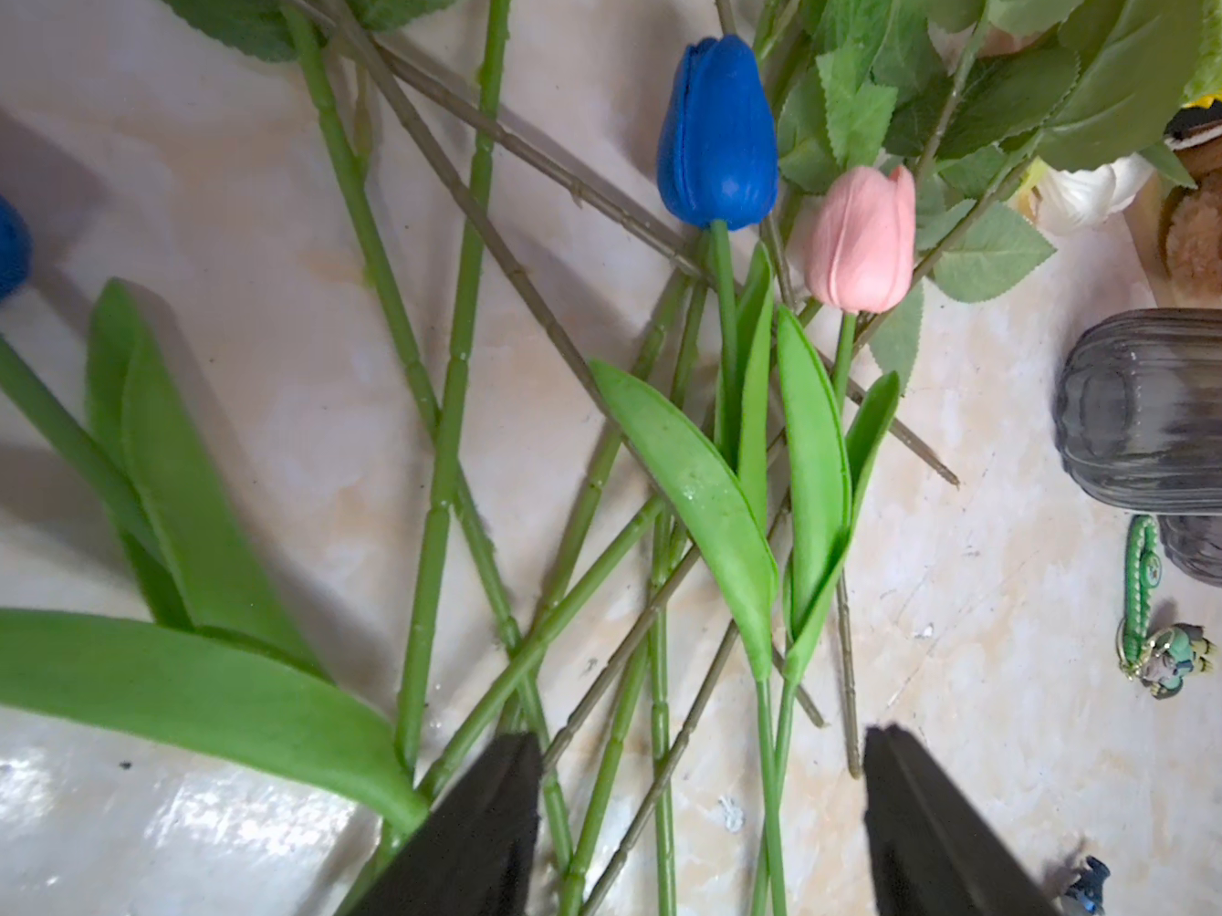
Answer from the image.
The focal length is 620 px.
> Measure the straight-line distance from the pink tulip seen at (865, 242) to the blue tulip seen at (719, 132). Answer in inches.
2.2 in
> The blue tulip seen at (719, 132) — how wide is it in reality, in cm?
3.0 cm
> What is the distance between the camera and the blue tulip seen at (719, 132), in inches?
6.1 in
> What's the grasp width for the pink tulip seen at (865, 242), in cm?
3.3 cm
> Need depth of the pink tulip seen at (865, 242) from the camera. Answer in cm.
18.6 cm
